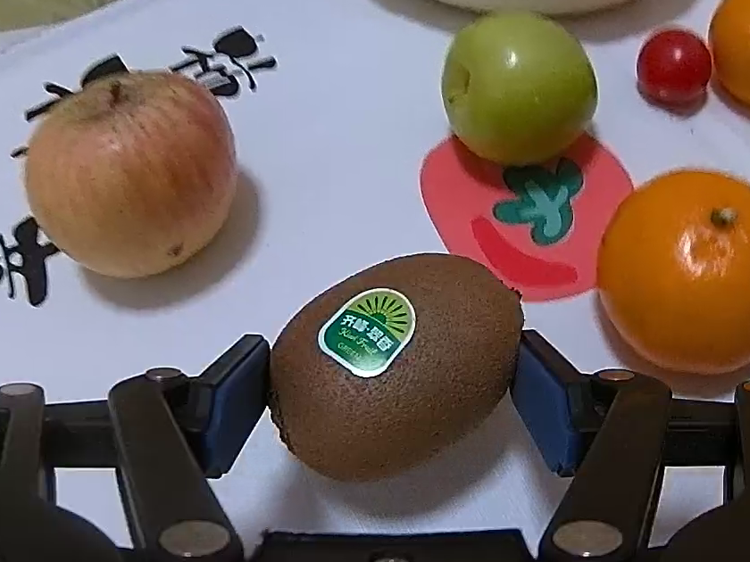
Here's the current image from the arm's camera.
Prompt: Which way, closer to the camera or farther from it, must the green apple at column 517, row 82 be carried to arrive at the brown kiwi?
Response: Closer.

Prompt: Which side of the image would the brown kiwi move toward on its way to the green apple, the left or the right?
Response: Right.

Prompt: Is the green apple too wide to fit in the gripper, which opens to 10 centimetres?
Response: No.

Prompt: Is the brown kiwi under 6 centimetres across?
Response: Yes.

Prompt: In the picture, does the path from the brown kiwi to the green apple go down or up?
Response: Up.

